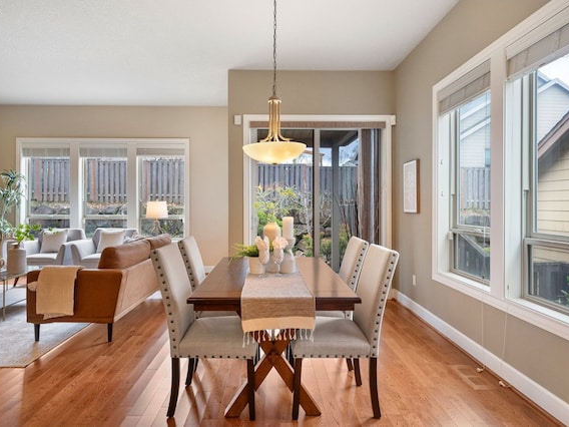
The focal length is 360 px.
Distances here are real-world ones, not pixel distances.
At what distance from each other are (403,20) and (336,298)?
2943mm

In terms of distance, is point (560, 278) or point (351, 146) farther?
point (351, 146)

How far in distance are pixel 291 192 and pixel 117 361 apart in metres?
2.94

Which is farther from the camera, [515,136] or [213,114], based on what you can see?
[213,114]

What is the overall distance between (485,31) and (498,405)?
2602 mm

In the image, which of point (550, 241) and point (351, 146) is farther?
point (351, 146)

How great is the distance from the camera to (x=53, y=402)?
2175 mm

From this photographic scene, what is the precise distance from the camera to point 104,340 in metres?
3.22

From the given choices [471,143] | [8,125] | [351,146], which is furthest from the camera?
[8,125]

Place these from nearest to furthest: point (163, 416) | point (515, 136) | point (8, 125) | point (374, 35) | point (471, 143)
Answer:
point (163, 416), point (515, 136), point (471, 143), point (374, 35), point (8, 125)

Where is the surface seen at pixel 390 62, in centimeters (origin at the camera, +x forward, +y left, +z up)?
(454, -130, 186)

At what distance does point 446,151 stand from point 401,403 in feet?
7.79

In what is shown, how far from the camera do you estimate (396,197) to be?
187 inches

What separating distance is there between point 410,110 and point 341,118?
0.87 metres

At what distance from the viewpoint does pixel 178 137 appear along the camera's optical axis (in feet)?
21.4

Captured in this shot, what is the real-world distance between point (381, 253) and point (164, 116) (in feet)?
18.1

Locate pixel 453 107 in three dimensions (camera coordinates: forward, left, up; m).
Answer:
(3.29, -1.50, 0.94)

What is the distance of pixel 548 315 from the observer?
2.15m

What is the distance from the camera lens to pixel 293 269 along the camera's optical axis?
7.85ft

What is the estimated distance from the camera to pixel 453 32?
329cm

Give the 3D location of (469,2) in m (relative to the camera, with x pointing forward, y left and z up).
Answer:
(3.01, -1.50, 1.72)

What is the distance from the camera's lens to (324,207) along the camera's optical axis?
16.3 ft

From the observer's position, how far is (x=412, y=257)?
4254mm
